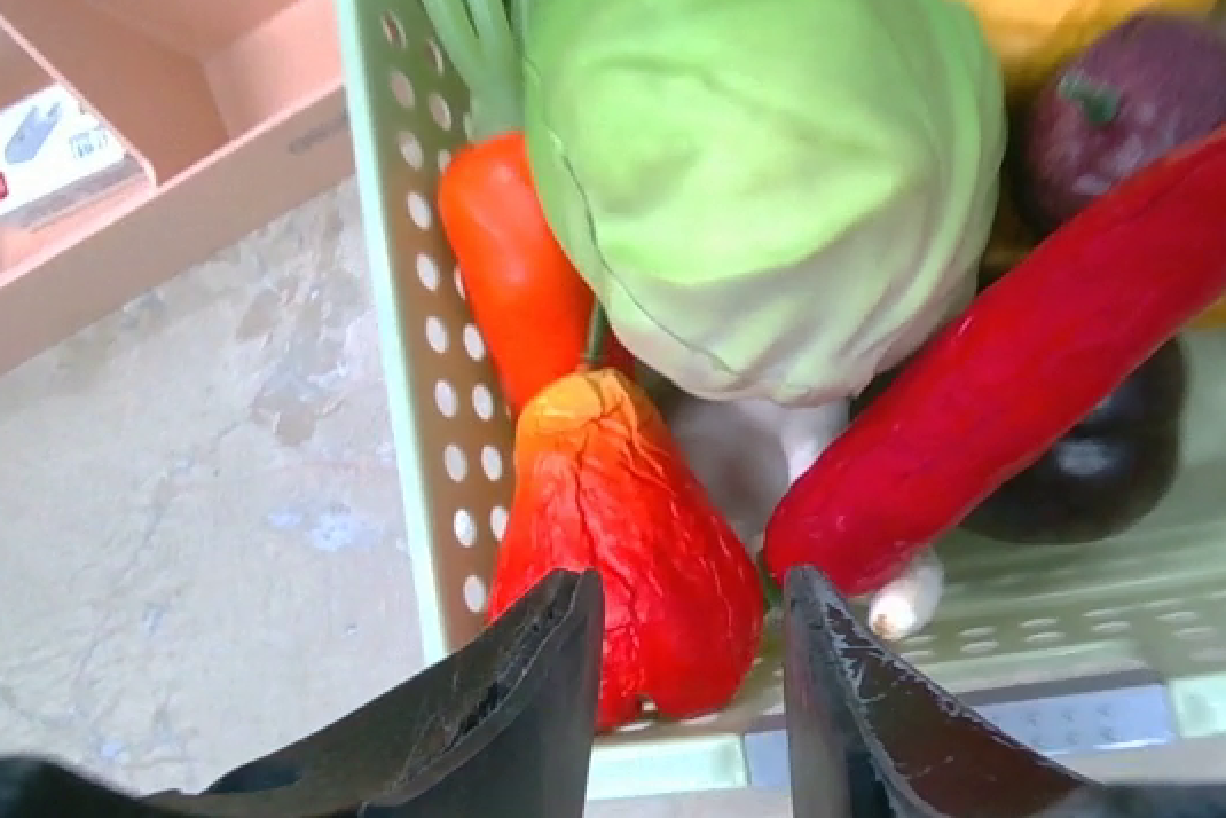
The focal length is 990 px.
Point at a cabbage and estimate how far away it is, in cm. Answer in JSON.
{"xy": [764, 88], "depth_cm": 15.1}
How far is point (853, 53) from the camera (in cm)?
15.5
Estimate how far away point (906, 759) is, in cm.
7.7
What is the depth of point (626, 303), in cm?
17.2
